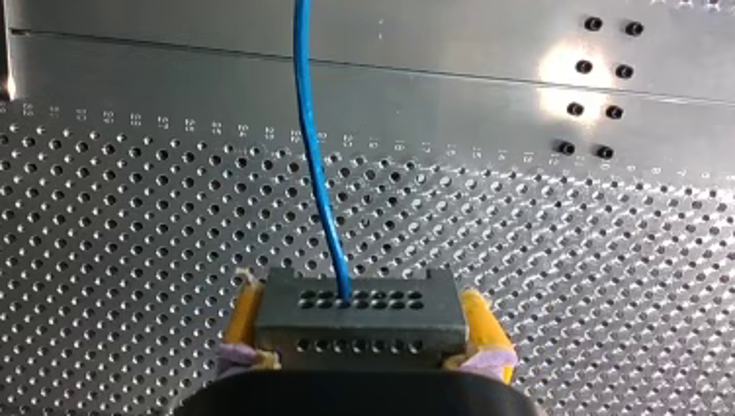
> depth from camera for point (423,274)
About 48.6 cm
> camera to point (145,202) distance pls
About 45.8 cm
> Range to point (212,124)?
About 44.3 cm
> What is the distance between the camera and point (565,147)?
About 45.4 cm
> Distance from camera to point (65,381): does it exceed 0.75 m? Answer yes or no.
No
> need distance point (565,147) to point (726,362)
About 24.8 cm
